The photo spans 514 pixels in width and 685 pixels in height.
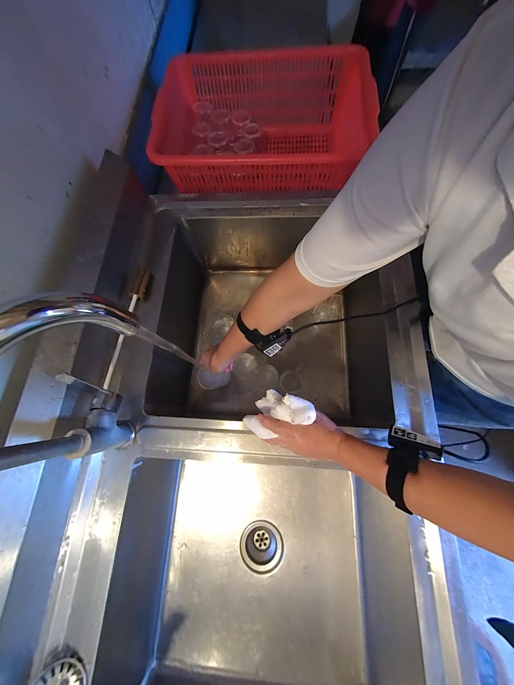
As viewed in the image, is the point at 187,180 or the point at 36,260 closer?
the point at 36,260

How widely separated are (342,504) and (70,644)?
1.917 ft

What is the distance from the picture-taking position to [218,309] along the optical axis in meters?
0.778

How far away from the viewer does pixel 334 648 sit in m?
0.515

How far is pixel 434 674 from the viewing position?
314 millimetres

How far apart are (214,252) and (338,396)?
2.053ft

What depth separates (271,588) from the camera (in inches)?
21.84

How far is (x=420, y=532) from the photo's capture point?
0.389m

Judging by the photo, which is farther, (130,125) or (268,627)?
(130,125)

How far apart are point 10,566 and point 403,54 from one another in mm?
2102

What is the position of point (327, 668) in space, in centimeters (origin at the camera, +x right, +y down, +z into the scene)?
(16.3, 74.8, 50.1)

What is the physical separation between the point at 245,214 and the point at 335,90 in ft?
1.945

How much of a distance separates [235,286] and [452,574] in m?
0.830

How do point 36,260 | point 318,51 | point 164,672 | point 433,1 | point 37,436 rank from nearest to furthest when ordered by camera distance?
point 37,436
point 36,260
point 164,672
point 318,51
point 433,1

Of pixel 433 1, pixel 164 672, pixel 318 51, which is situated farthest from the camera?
pixel 433 1

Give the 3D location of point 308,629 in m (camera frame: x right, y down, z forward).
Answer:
(0.124, 0.696, 0.528)

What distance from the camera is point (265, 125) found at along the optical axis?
2.658ft

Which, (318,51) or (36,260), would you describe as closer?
(36,260)

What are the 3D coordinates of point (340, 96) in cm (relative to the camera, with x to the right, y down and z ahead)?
(27.9, -82.8, 73.2)

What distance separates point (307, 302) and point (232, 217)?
0.393 m

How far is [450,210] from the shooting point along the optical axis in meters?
0.170

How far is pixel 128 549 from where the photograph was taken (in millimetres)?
417

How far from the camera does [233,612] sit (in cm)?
53.8
